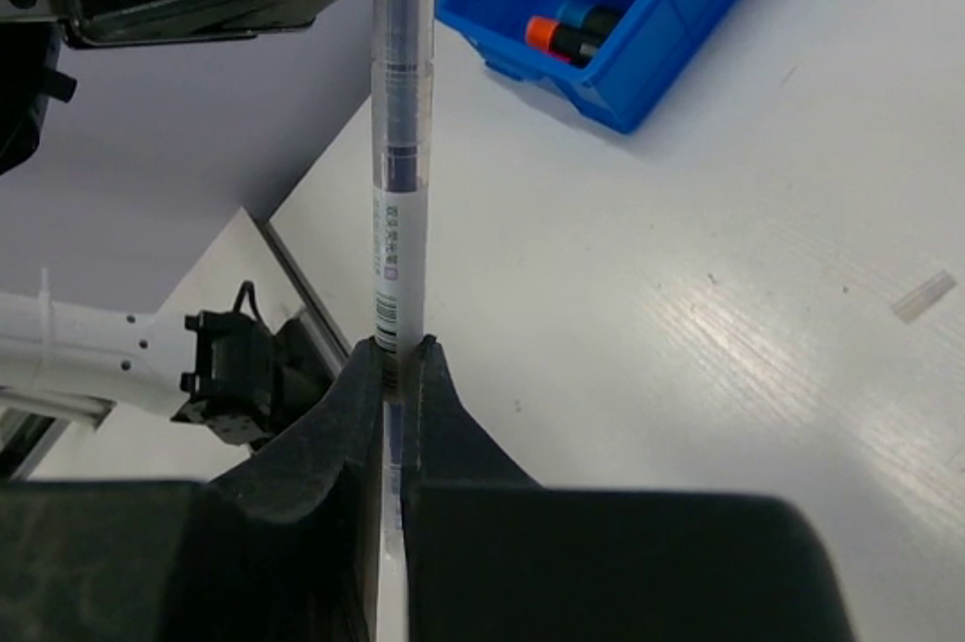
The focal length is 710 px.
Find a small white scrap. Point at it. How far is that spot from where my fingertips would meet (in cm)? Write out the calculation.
Where the fingertips would meet: at (400, 358), depth ≈ 14.9 cm
Small white scrap: at (924, 298), depth ≈ 38.1 cm
Forward = object depth - fingertip depth = 38.1 - 14.9 = 23.2 cm
Right of the fingertips ≈ 27.7 cm
Down from the fingertips ≈ -0.2 cm
Total distance = √(forward² + right² + down²) = √(23.2² + 27.7² + (-0.2)²) = 36.1 cm
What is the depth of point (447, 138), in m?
0.659
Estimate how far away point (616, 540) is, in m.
0.032
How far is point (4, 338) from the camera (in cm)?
43.5
